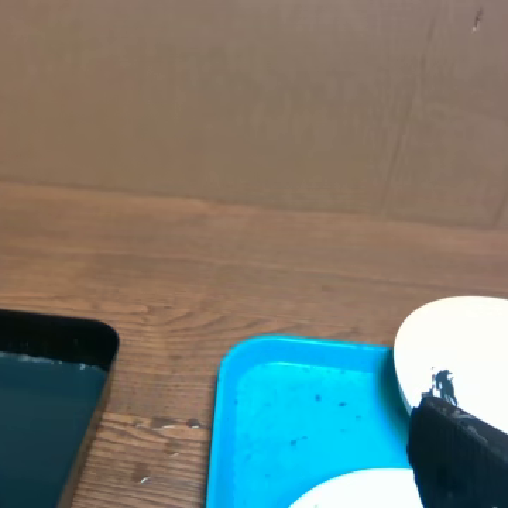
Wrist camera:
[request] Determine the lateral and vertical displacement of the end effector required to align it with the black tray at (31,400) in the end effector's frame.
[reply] 10.4 cm to the left, 14.8 cm down
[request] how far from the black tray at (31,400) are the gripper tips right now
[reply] 24.1 cm
